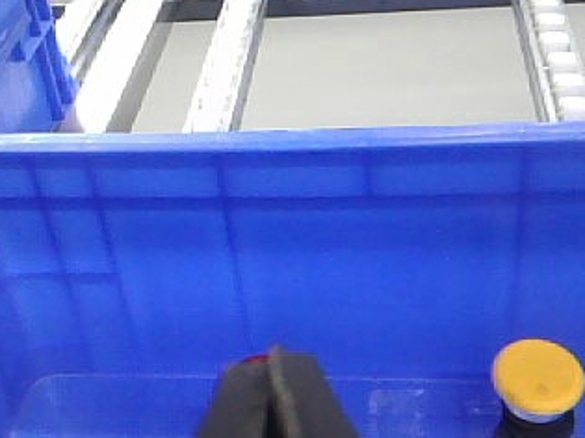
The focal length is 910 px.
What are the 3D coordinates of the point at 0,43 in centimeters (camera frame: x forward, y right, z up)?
(60.8, -19.7, 11.9)

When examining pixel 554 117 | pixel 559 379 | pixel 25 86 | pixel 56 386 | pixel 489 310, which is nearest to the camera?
pixel 559 379

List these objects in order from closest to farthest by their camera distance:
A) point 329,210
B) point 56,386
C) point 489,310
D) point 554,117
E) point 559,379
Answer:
point 559,379 → point 329,210 → point 489,310 → point 56,386 → point 554,117

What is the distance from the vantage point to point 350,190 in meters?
0.430

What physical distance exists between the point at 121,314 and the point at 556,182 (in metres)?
0.235

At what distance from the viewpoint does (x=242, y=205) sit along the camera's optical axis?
440 mm

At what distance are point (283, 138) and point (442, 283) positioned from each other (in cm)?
11.3

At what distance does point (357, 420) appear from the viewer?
1.619 ft

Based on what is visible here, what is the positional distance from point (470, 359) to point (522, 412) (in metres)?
0.092

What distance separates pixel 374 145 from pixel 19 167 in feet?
0.562

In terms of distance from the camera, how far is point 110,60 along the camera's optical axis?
2.663ft

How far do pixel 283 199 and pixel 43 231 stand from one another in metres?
0.126

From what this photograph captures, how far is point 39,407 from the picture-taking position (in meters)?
0.512

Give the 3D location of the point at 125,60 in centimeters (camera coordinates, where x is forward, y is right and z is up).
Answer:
(81.0, -15.0, 14.3)

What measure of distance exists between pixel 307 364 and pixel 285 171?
0.317 meters

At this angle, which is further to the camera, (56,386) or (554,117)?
(554,117)

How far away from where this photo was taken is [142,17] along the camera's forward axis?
87.8 centimetres

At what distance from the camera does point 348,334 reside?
19.34 inches

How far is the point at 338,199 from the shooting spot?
0.433m

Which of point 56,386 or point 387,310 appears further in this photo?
point 56,386

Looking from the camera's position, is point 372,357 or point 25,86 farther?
point 25,86

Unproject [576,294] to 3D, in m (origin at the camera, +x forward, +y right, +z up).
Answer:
(0.460, 0.139, -0.037)

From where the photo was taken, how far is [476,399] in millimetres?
498
